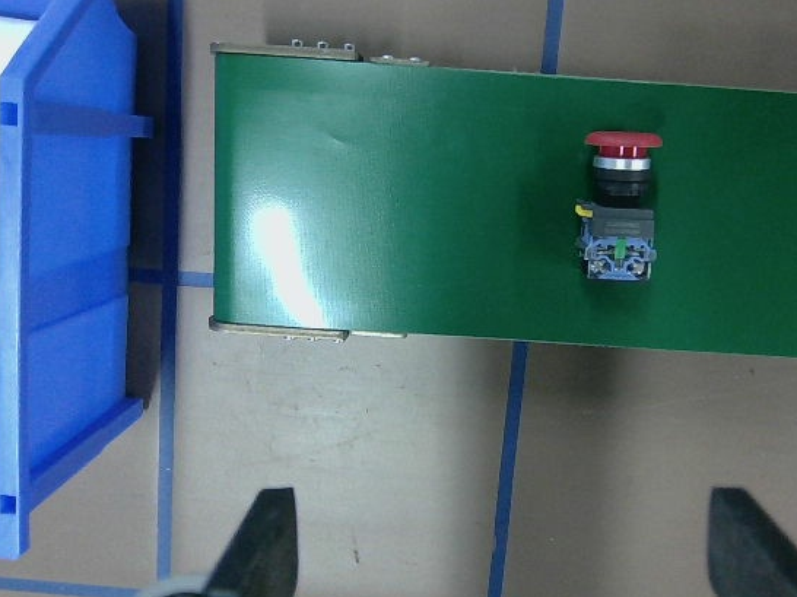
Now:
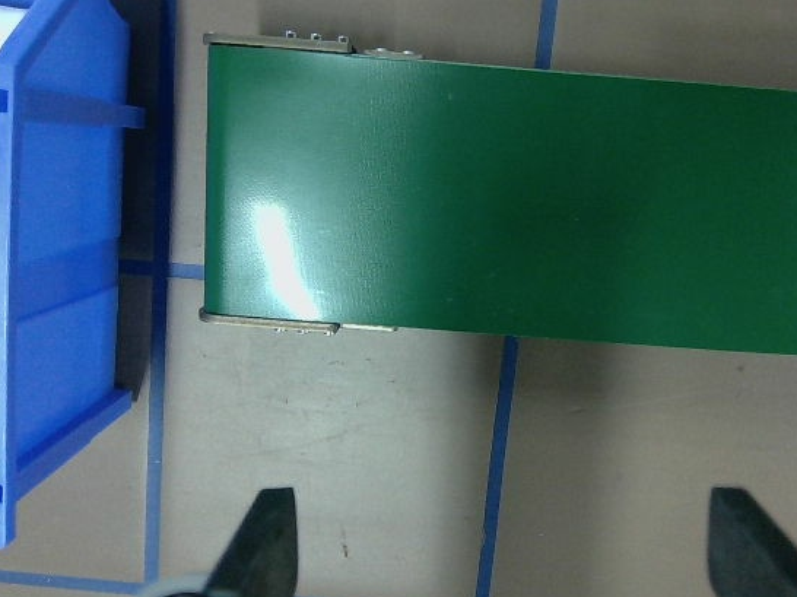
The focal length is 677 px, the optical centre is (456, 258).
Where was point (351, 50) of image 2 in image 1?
[357, 58]
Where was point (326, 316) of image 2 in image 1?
[334, 323]
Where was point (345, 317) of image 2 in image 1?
[352, 325]
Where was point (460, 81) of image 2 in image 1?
[466, 87]
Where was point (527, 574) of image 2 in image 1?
[539, 579]
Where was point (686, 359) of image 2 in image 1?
[696, 362]
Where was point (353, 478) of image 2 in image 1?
[364, 484]
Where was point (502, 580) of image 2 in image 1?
[514, 585]
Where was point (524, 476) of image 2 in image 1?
[535, 481]
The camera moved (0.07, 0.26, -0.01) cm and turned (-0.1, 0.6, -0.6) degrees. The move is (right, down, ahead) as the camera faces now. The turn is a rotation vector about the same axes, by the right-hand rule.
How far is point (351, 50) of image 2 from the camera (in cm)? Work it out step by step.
In image 1: (357, 58)
Lens distortion: small
Corrected for the turn = (357, 58) rotated by (0.1, -0.6, 0.6) degrees = (352, 55)
Parallax in y = 55 - 50 = 5 px, too small to triangulate
Depth by eye ≈ 36.5 cm
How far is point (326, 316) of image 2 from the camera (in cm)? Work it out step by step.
In image 1: (334, 323)
Lens distortion: small
Corrected for the turn = (334, 323) rotated by (0.1, -0.6, 0.6) degrees = (326, 321)
Parallax in y = 321 - 316 = 5 px, too small to triangulate
Depth by eye ≈ 38.3 cm
